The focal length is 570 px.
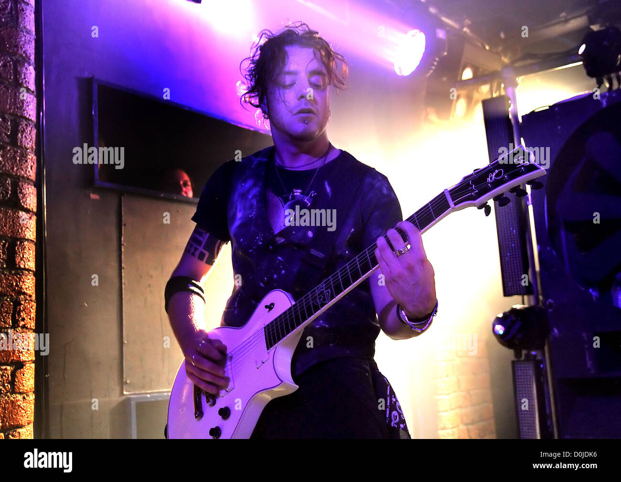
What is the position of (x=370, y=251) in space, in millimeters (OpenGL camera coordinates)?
(129, -24, -1229)

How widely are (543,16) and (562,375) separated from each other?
1.57m

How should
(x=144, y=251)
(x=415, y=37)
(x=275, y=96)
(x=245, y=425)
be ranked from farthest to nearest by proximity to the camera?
(x=415, y=37) → (x=144, y=251) → (x=275, y=96) → (x=245, y=425)

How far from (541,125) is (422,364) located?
137 centimetres

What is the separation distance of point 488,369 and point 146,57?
253cm

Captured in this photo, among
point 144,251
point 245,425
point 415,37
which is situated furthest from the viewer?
point 415,37

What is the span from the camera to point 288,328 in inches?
49.2

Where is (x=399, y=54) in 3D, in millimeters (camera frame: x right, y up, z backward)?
(399, 841, -2582)

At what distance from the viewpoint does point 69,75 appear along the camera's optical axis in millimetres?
1856

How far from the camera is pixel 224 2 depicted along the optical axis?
2.32m

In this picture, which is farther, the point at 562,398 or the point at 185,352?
the point at 562,398

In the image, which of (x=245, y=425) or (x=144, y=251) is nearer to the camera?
(x=245, y=425)

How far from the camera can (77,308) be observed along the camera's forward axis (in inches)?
70.2

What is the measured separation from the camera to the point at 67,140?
1.83 meters

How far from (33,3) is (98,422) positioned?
1304mm

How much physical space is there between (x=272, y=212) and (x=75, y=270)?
0.76m

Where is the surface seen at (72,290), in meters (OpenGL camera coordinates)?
(-0.74, -0.15, -1.78)

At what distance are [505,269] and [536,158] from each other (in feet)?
1.45

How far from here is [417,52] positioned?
8.26 ft

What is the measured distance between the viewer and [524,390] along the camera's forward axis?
7.36 ft

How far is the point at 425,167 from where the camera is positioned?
3.12 metres

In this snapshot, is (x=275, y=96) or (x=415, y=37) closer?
(x=275, y=96)

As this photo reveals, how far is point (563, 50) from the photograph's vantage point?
9.48 feet
